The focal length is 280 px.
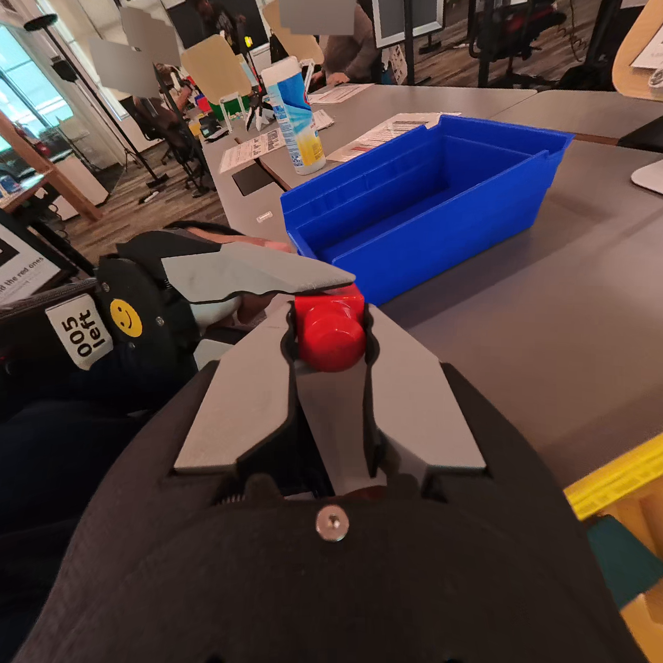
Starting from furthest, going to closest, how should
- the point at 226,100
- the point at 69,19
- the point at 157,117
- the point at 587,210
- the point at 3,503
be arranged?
the point at 69,19
the point at 157,117
the point at 226,100
the point at 587,210
the point at 3,503

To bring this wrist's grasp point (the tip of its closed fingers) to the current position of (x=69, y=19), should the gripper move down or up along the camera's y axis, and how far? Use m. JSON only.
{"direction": "up", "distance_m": 4.731}

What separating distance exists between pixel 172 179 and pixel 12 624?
221.13 inches

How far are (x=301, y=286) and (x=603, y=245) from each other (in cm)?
37.7

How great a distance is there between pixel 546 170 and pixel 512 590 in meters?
0.389

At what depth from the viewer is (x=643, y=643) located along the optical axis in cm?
14.5

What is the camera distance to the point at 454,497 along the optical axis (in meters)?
0.057

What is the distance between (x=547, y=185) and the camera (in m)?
0.318

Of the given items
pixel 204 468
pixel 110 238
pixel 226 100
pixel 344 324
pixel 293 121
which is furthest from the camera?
pixel 110 238

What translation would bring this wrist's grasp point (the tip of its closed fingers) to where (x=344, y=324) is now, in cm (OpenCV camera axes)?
(0.5, 1.1, -4.1)

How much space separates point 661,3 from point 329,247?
1.395ft

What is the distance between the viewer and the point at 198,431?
2.75 inches

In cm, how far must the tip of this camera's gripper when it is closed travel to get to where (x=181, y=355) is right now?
10.1

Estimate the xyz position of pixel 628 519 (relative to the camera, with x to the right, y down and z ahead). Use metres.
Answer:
(0.184, 0.117, 0.172)

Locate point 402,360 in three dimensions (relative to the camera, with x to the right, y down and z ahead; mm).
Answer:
(24, 10, 94)

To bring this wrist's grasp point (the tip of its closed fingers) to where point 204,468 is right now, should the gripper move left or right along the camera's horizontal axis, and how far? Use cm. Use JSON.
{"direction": "left", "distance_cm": 2.8}

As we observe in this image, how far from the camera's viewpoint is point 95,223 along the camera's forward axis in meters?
4.167

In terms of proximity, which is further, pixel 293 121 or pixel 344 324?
pixel 293 121

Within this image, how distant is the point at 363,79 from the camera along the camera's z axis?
1.661 metres

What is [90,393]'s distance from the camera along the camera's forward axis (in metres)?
0.313

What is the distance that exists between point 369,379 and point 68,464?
0.301 m

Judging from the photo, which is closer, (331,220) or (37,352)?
(37,352)

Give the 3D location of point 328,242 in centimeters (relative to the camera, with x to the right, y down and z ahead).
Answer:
(-0.5, -14.9, 46.4)

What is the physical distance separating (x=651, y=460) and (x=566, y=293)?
0.222 m

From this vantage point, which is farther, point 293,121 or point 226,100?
point 226,100

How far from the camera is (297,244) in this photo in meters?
0.395

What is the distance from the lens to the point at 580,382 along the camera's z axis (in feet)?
0.760
